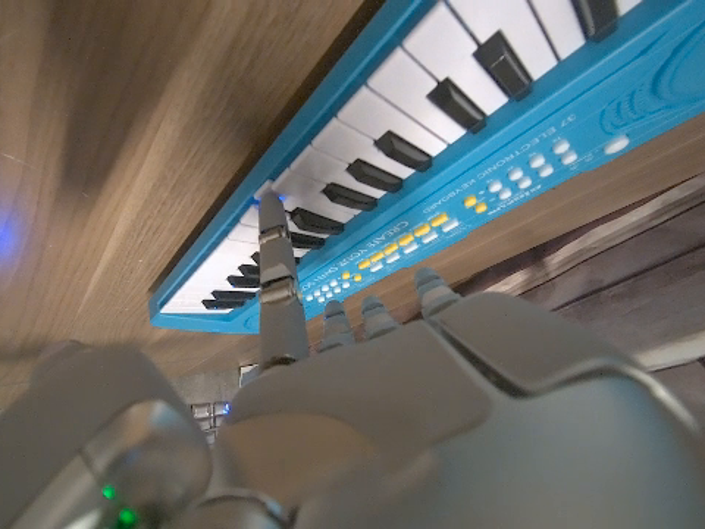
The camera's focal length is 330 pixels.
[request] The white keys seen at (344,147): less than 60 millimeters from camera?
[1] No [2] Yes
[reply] [1]
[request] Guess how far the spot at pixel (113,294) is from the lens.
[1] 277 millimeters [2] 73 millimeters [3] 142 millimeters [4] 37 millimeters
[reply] [1]
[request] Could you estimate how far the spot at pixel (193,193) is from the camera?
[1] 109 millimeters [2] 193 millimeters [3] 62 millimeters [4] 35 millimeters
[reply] [2]
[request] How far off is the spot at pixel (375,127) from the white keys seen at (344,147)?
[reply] 16 millimeters
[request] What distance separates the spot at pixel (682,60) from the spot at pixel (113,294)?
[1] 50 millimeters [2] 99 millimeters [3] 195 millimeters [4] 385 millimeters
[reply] [4]
